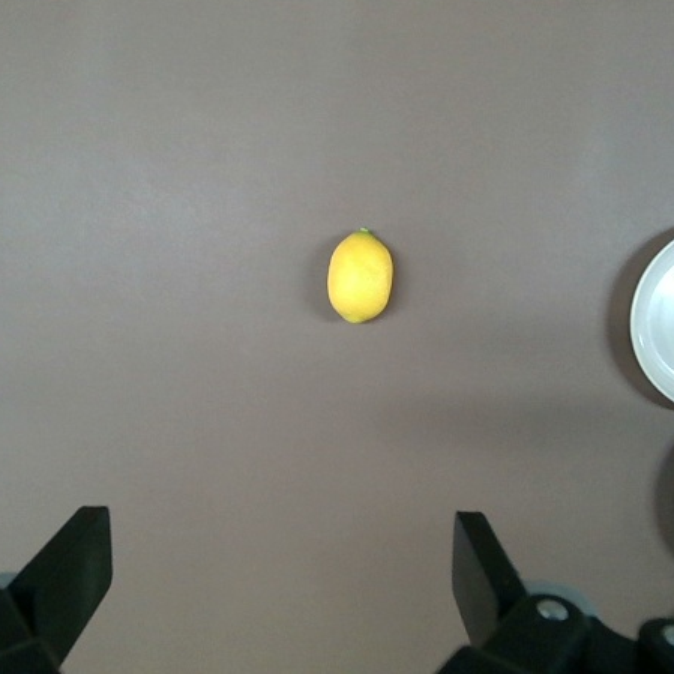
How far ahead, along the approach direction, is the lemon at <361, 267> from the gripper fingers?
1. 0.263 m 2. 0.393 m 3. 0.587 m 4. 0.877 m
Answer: 2
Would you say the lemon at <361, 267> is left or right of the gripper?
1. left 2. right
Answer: 2
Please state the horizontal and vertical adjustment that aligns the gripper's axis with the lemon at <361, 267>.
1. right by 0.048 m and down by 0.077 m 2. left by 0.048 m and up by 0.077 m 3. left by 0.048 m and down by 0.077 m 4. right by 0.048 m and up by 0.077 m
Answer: 4
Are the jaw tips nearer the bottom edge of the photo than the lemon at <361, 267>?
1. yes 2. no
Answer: 1
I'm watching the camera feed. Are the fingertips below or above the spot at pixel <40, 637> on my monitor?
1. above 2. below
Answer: 1
